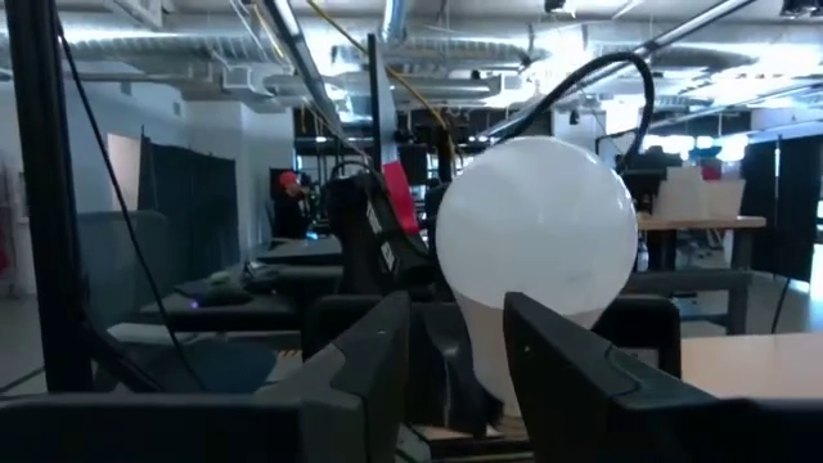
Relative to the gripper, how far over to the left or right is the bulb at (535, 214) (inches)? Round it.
1 to the right
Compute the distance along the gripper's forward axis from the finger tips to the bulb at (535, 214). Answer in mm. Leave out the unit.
26
